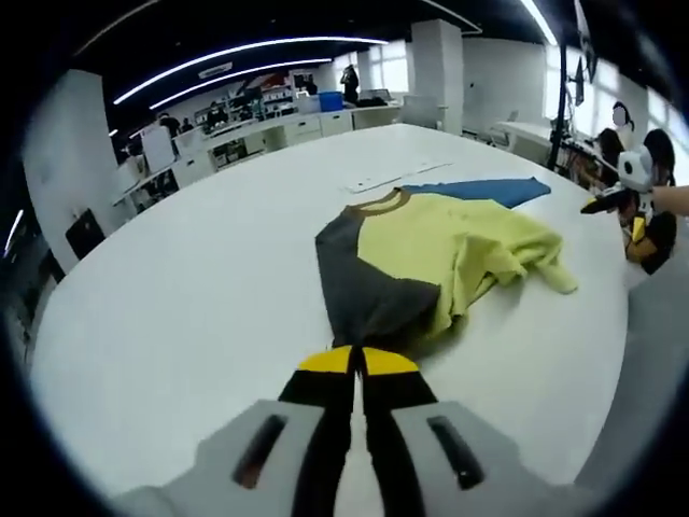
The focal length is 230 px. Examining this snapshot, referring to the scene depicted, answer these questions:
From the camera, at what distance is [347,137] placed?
904mm

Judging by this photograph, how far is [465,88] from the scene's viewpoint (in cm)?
362.8

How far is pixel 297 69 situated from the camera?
4.811 meters

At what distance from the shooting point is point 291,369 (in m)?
0.195

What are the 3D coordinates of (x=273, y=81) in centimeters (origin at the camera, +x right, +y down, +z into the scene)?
(-224.0, -478.1, 467.9)

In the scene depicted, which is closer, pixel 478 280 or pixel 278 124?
pixel 478 280

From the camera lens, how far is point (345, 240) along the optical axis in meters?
0.332

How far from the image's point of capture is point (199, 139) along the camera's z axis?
4.981ft

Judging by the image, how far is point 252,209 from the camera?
45.8cm

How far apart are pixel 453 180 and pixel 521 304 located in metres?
0.359

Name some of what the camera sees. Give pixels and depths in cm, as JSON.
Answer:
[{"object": "shirt", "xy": [431, 264], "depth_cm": 27.8}]

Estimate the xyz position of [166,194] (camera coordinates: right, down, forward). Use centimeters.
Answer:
(-213.8, -66.7, 185.0)

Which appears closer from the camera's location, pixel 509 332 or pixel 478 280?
pixel 509 332

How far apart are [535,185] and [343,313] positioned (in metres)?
0.615

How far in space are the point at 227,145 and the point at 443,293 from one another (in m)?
4.928

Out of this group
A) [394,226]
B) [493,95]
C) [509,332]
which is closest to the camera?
[509,332]

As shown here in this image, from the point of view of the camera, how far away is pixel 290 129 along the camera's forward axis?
1.986 m

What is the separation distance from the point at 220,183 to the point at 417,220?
65.8 centimetres
